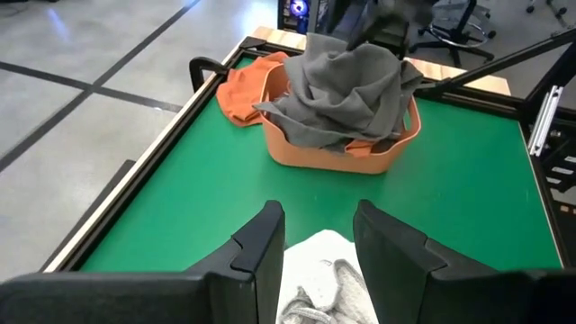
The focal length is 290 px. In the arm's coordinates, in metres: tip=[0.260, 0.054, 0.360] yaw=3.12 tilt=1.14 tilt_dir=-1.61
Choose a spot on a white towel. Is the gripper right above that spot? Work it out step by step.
White towel: at (325, 297)
Spot straight below the gripper: below the image
Offset right in the image ≈ 0.035 m
Offset up in the image ≈ 0.051 m
Image right, in the arm's axes = (cos(yaw), sin(yaw)) = (cos(3.12), sin(3.12)) = (-1.000, 0.022)
Image up, in the arm's axes = (-sin(yaw), cos(yaw)) = (-0.022, -1.000)
Move = offset right × image right + offset up × image up = 0.035 × (-1.000, 0.022) + 0.051 × (-0.022, -1.000) = (-0.036, -0.050) m
Goal = tip + move = (0.260, 0.054) + (-0.036, -0.050) = (0.224, 0.004) m
Length of the move = √((-0.036)² + (-0.050)²) = 0.062 m
Lined up (within 0.02 m)? 0.062 ≥ 0.02, so no
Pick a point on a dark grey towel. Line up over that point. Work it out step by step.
Dark grey towel: at (345, 104)
Spot straight below the gripper: below the image
Offset right in the image ≈ 0.081 m
Offset up in the image ≈ 0.327 m
Image right, in the arm's axes = (cos(yaw), sin(yaw)) = (cos(3.12), sin(3.12)) = (-1.000, 0.022)
Image up, in the arm's axes = (-sin(yaw), cos(yaw)) = (-0.022, -1.000)
Move = offset right × image right + offset up × image up = 0.081 × (-1.000, 0.022) + 0.327 × (-0.022, -1.000) = (-0.088, -0.325) m
Goal = tip + move = (0.260, 0.054) + (-0.088, -0.325) = (0.172, -0.271) m
Length of the move = √((-0.088)² + (-0.325)²) = 0.337 m
Already lined up (within 0.02 m)? 0.337 ≥ 0.02, so no
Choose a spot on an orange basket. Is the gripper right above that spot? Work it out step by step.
Orange basket: at (291, 156)
Spot straight below the gripper: below the image
Offset right in the image ≈ 0.003 m
Offset up in the image ≈ 0.341 m
Image right, in the arm's axes = (cos(yaw), sin(yaw)) = (cos(3.12), sin(3.12)) = (-1.000, 0.022)
Image up, in the arm's axes = (-sin(yaw), cos(yaw)) = (-0.022, -1.000)
Move = offset right × image right + offset up × image up = 0.003 × (-1.000, 0.022) + 0.341 × (-0.022, -1.000) = (-0.011, -0.341) m
Goal = tip + move = (0.260, 0.054) + (-0.011, -0.341) = (0.249, -0.287) m
Length of the move = √((-0.011)² + (-0.341)²) = 0.341 m
Lined up (within 0.02 m)? 0.341 ≥ 0.02, so no
